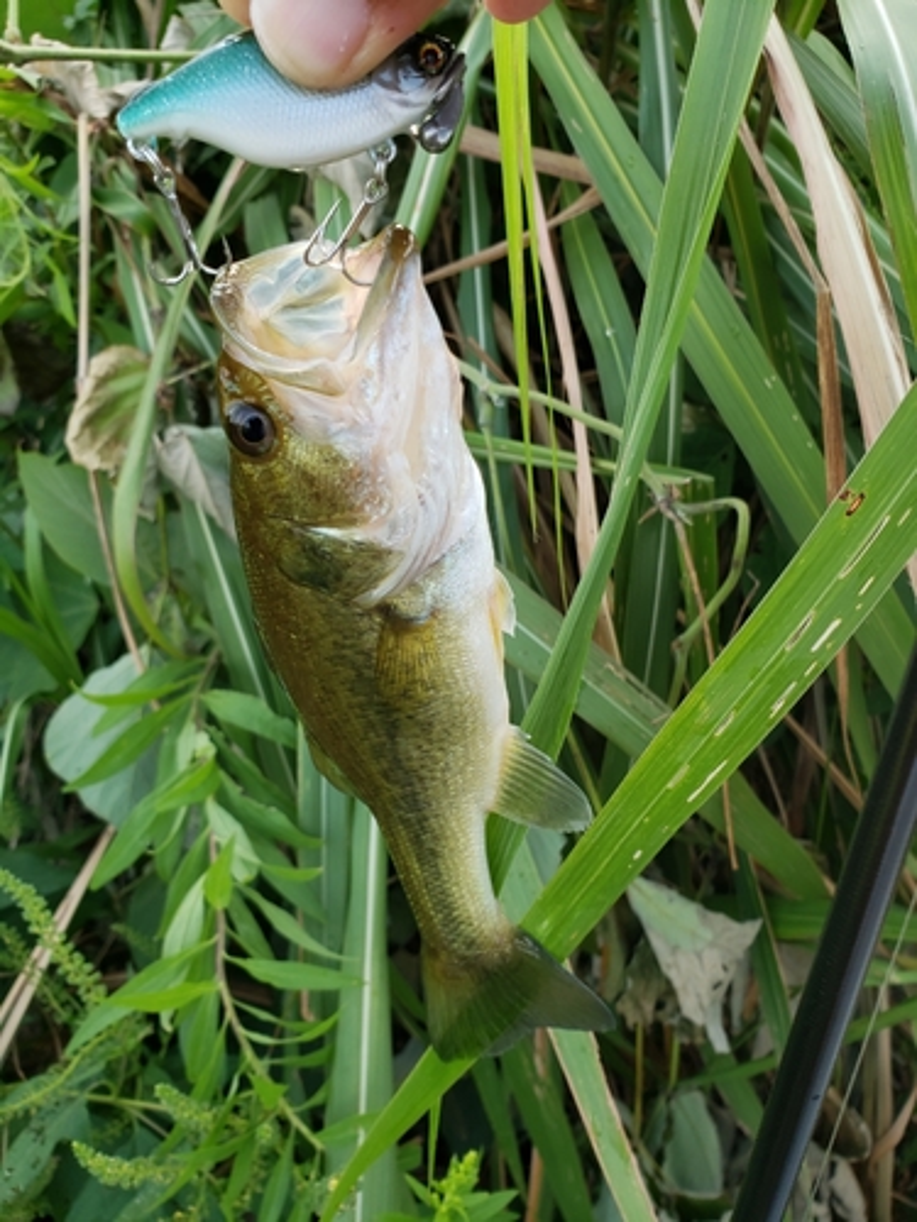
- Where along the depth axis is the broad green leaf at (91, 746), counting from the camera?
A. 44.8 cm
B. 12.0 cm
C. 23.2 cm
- A.
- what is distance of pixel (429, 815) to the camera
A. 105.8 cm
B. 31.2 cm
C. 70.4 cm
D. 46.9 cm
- B.
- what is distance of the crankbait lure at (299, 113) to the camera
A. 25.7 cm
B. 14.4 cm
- A.
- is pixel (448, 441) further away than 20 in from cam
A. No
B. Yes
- A.
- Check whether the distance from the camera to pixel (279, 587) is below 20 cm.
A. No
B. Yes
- A.
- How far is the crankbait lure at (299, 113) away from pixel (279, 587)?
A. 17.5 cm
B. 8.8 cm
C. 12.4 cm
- B.
